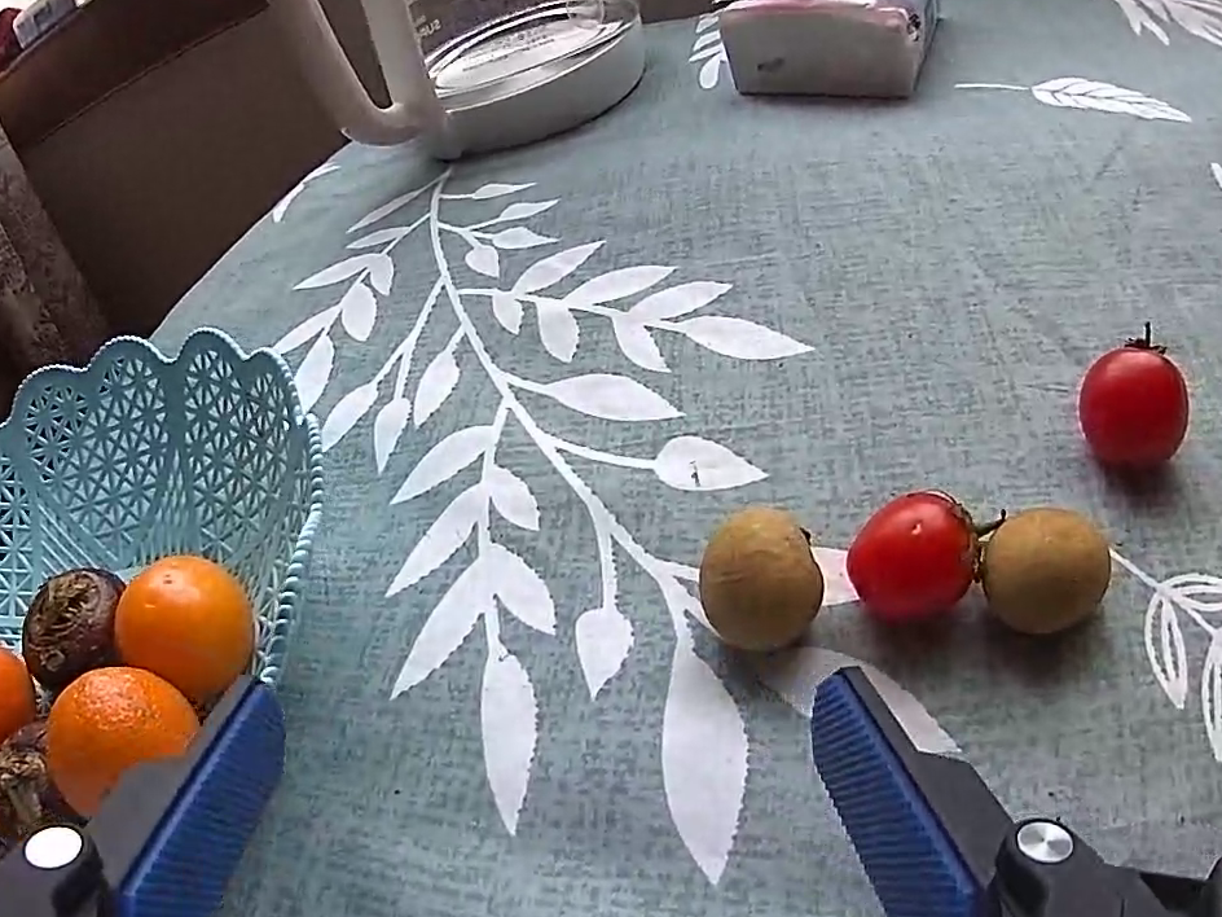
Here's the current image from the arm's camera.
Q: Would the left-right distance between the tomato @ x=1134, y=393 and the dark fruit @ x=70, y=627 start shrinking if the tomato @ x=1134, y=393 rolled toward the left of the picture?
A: yes
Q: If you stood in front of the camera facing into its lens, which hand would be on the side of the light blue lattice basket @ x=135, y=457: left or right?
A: right
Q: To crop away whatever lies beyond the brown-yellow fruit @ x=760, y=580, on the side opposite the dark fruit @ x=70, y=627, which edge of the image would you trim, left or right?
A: right
